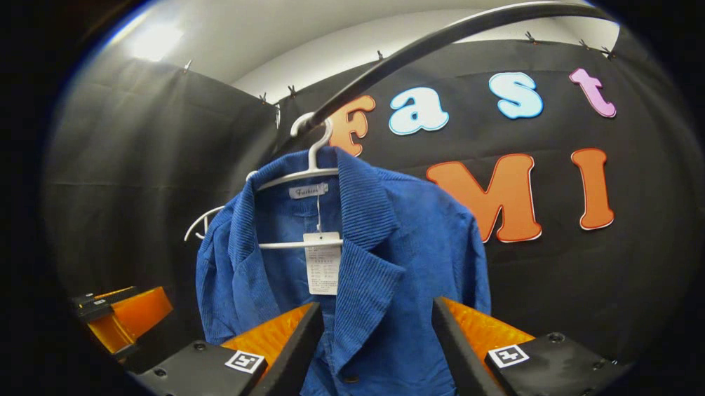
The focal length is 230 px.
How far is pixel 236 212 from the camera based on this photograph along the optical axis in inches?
9.00

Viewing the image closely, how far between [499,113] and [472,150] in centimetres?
20.2

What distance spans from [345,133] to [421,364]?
923mm

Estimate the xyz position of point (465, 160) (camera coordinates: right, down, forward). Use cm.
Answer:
(37.4, -14.5, 67.6)

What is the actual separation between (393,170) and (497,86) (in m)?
0.568

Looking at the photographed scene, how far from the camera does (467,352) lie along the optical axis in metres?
0.067

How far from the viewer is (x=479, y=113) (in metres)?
0.654

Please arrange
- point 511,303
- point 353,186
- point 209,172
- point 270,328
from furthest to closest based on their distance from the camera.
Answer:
point 209,172 > point 511,303 > point 353,186 > point 270,328

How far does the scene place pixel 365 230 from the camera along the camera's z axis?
0.674 ft

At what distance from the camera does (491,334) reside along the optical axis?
0.077 m

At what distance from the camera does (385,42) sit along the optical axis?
3.806ft

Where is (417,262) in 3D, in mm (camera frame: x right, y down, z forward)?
(63, 73, 209)

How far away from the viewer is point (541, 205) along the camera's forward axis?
52.8 cm

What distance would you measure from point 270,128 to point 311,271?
1022mm

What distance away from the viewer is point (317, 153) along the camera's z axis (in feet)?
0.875

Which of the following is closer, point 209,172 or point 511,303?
point 511,303

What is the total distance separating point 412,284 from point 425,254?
1.45 inches

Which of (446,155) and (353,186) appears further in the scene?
(446,155)

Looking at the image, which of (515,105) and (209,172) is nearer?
(515,105)

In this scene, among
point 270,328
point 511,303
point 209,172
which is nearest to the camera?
point 270,328

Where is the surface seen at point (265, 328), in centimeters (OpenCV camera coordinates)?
(-5.3, 8.5, 10.3)

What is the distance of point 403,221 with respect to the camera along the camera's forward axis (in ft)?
0.725

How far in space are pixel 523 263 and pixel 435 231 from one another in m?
0.596
